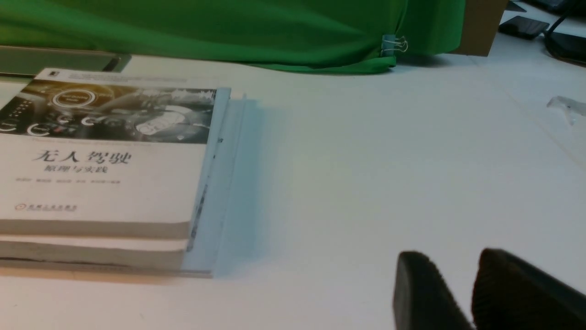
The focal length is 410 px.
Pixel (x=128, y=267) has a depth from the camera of 26.4 cm.
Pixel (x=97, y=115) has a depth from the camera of 33.7 cm.
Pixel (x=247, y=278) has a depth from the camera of 26.8 cm.
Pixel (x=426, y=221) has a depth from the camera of 32.0 cm.
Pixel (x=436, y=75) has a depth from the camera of 56.3 cm.
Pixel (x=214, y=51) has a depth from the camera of 53.3 cm.
